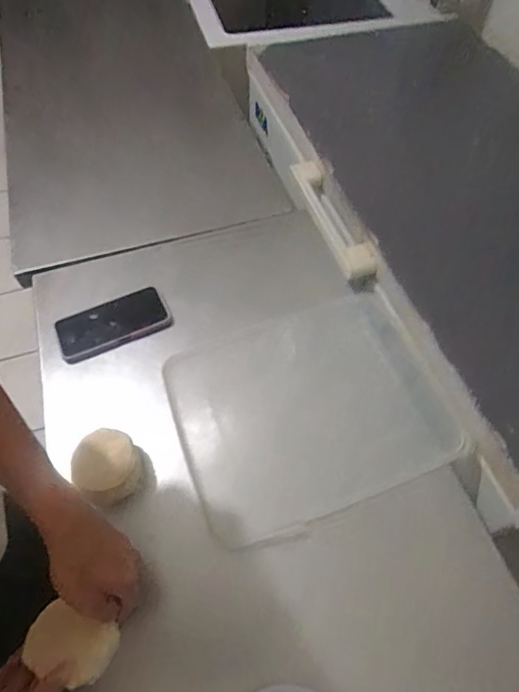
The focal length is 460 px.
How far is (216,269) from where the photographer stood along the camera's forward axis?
827mm

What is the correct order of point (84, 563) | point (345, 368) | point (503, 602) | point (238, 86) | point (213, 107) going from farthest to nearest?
point (238, 86) → point (213, 107) → point (345, 368) → point (503, 602) → point (84, 563)

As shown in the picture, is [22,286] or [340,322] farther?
[22,286]

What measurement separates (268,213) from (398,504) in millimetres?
557

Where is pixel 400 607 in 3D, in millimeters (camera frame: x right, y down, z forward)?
(163, 302, 533)

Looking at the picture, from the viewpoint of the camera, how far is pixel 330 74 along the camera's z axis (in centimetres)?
103.0

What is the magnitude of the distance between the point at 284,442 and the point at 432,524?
0.21 m

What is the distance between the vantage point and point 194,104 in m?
0.93

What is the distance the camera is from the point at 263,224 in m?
0.85

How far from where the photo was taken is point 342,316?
70.3 cm

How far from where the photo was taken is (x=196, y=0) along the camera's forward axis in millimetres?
1257

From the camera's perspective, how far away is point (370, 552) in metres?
0.55

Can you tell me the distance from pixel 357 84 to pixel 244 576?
96.4 cm

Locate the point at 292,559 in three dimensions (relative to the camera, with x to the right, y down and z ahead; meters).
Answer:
(0.039, 0.253, 0.548)

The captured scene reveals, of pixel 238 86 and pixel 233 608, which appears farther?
pixel 238 86

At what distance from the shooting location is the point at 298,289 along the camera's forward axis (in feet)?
2.53

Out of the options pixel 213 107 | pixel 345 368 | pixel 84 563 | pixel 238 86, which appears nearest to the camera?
pixel 84 563

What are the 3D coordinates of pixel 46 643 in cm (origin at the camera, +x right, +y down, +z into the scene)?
(-21.2, 29.6, 45.9)

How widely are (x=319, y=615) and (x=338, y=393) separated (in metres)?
0.27

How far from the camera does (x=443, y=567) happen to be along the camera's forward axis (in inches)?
21.27

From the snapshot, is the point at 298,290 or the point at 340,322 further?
the point at 298,290

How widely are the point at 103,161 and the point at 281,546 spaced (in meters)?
0.87

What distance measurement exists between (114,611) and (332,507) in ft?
0.88
